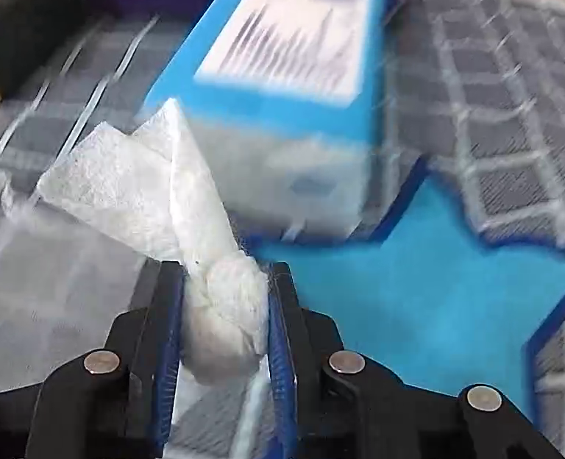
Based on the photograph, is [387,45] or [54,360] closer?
[54,360]

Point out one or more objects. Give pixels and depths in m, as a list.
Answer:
- crumpled white tissue (171, 196): 0.132 m

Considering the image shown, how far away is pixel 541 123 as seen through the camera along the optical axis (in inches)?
9.01

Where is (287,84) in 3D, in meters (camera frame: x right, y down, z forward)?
(0.002, -0.055, 0.168)

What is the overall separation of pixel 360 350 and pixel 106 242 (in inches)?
4.54

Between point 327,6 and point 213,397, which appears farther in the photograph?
point 327,6

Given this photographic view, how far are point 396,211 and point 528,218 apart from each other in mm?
65

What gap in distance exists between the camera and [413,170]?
219 millimetres

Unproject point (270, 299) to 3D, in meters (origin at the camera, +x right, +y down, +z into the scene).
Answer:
(-0.003, 0.017, 0.111)

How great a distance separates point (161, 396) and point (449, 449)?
5.3cm

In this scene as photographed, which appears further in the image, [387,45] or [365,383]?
[387,45]

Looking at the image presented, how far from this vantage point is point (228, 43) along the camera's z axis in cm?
18.3

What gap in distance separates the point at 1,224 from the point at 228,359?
0.488ft

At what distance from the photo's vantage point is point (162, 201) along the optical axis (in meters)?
0.132

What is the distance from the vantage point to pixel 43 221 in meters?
0.194

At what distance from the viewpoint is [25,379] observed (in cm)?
15.1

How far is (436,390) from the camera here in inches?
5.98

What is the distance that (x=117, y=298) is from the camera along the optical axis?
0.569 ft
